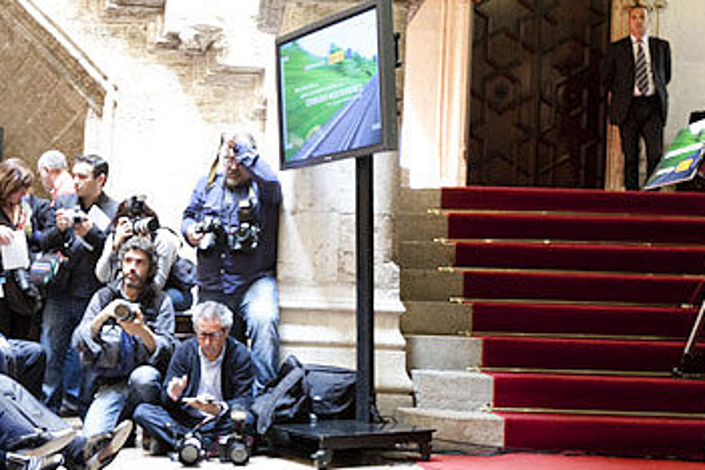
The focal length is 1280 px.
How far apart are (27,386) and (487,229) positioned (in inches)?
125

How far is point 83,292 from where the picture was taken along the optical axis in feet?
22.6

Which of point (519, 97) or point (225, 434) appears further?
point (519, 97)

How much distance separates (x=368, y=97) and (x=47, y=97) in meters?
3.66

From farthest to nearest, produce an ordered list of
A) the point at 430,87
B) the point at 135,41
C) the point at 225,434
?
the point at 430,87 > the point at 135,41 > the point at 225,434

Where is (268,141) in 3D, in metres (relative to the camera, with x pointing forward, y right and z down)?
(7.26, -0.48, -0.53)

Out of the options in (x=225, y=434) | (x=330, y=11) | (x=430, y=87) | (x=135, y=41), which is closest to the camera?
(x=225, y=434)

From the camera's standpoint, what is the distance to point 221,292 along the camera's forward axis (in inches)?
270

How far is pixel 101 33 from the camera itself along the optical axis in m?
8.54

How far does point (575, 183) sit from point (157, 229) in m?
6.24

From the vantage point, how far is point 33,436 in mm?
4740

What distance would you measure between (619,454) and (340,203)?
1972mm

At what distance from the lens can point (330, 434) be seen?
19.1ft

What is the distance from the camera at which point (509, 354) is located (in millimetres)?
7142

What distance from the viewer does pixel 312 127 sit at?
6.47m

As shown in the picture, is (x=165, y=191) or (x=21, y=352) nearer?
(x=21, y=352)

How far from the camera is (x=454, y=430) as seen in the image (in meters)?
6.61

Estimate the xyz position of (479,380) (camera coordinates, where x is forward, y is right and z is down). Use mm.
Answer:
(6894, 673, 782)

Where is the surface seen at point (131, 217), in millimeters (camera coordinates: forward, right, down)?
(6648, -1160, -91)

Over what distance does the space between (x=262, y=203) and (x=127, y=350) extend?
46.8 inches

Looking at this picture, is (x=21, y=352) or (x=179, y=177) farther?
(x=179, y=177)

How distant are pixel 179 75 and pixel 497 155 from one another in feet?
13.9

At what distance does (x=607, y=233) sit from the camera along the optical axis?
27.1ft
